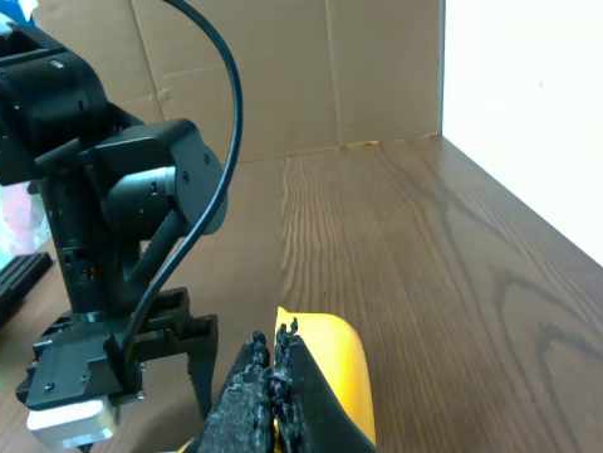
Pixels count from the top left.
Query: So which is further, the spot at pixel column 554, row 429 or the spot at pixel column 550, row 223?
Result: spot at pixel column 550, row 223
Query: So which is further, the spot at pixel column 444, row 335 or the spot at pixel column 455, row 40?
Result: spot at pixel column 455, row 40
Query: So which is further, the spot at pixel column 426, row 45 or the spot at pixel column 598, row 335?
Result: spot at pixel column 426, row 45
Query: In this picture, how far from the camera is the spot at pixel column 347, row 130 (inches)? A rough figure will do. Just the number.
Result: 37
Query: How far do you reckon the spot at pixel column 598, row 335 is from the spot at pixel column 550, row 223 (inches)? A rough figure will do. Just the number.
Result: 8
